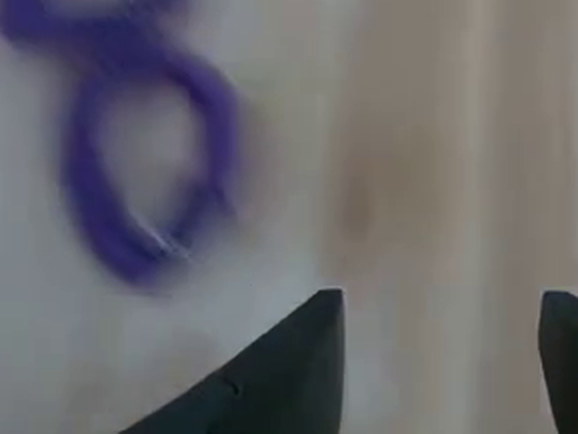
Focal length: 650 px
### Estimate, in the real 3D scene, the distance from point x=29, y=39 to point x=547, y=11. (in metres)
~0.153 metres

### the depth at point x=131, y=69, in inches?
~6.3 inches

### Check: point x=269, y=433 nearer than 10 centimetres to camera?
Yep

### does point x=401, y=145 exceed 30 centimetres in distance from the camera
Nope

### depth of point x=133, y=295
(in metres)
~0.149 metres

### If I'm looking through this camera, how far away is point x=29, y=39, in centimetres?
~15.8 centimetres

